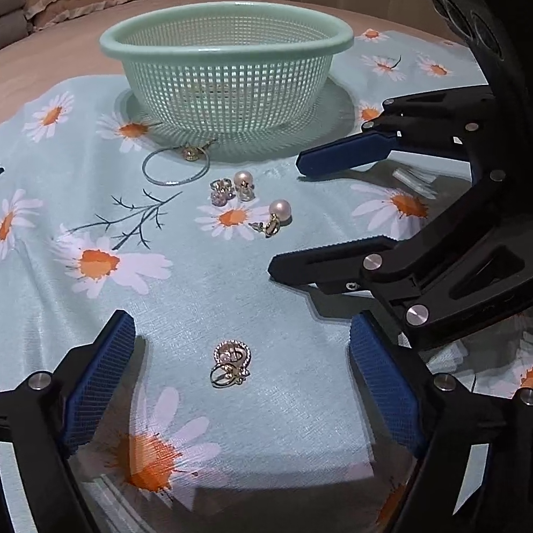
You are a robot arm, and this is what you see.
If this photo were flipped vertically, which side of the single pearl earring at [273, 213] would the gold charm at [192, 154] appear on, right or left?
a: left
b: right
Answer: a
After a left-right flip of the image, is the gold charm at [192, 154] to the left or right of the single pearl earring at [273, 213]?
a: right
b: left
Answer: a
